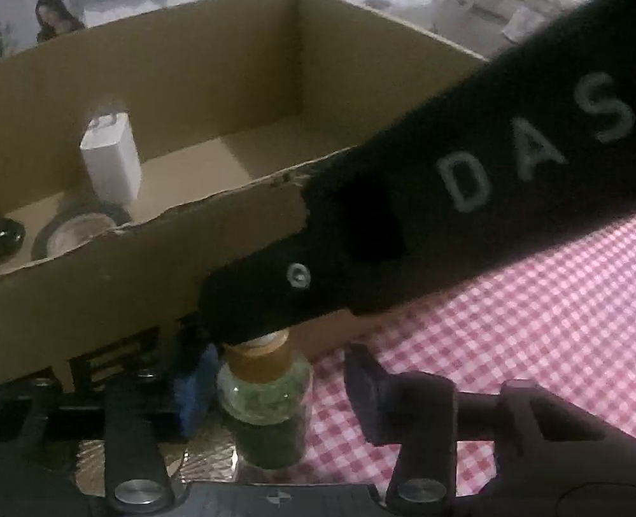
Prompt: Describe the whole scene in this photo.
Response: An open cardboard box stands on a surface with a pink and white checked cloth, and inside it are a small white block-shaped object, a dark ring-shaped roll and part of a dark object at the left edge. In front of the box is a small glass bottle with greenish contents and a brownish-orange neck. Black gripper parts fill the bottom of the view, and a dark bar with pale letters crosses the upper right.

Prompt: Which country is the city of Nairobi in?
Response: Nairobi is in Kenya.

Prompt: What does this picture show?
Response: It shows a black gripper near a small glass bottle with greenish contents, beside an open cardboard box on a checked cloth.

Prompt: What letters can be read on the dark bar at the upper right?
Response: The letters D, A and S can be read on it.

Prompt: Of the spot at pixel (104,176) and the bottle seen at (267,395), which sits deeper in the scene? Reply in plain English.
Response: Ranking the spot at pixel (104,176) and the bottle seen at (267,395) by depth, the farther comes out as the spot at pixel (104,176).

